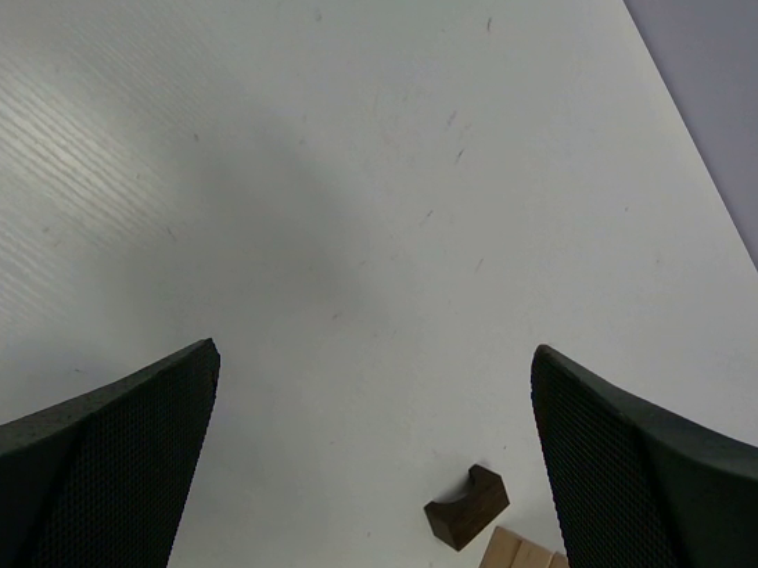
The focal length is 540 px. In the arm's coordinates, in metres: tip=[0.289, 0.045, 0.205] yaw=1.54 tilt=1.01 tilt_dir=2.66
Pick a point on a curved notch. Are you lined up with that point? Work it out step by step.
Curved notch: pixel (467, 509)
Spot straight below the gripper: (189, 310)
Gap right in the picture ≈ 0.197 m
Gap up in the picture ≈ -0.154 m
Picture right, in the arm's axes = (cos(yaw), sin(yaw)) = (cos(1.54), sin(1.54)) = (0.031, 1.000)
Picture up, in the arm's axes = (-sin(yaw), cos(yaw)) = (-1.000, 0.031)
Move = gap right × picture right + gap up × picture up = 0.197 × (0.031, 1.000) + (-0.154) × (-1.000, 0.031) = (0.160, 0.192) m
Target = tip + move = (0.289, 0.045) + (0.160, 0.192) = (0.449, 0.237) m
Length of the move = √(0.160² + 0.192²) = 0.250 m
Lined up (within 0.02 m)? 0.250 ≥ 0.02, so no
